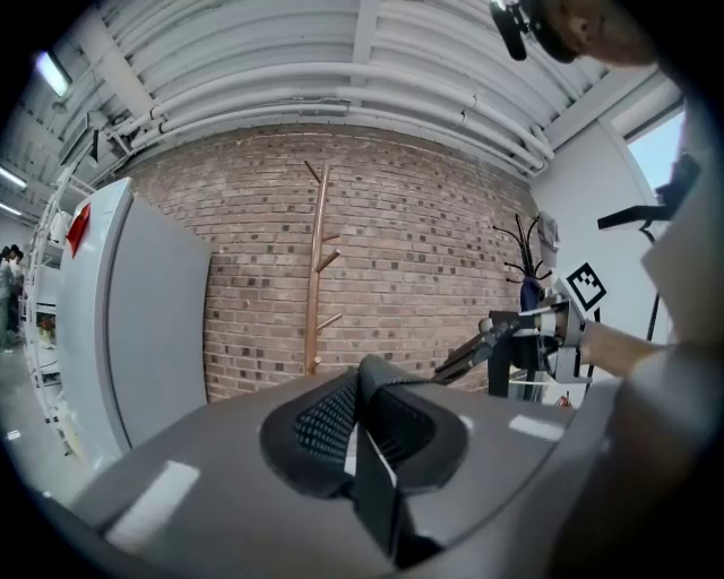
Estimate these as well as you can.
Q: Say the depth of the surface at column 355, row 311. In centimeters, please.
A: 81.5
Q: Tell me which of the surface at column 303, row 342 and the surface at column 407, row 147 is more distant from the lens.
A: surface at column 407, row 147
Q: Is the surface at column 377, row 269 less than 40 cm out from the lens? (Y/N)
A: N
Q: So how far away from us is the surface at column 284, row 221 in this picture, in centimeters?
A: 82.1
Q: i need the depth for the surface at column 372, row 242
In centimeters, please.
A: 86.5
Q: What distance is the surface at column 270, row 248 from the camera at, in centimeters?
A: 79.7
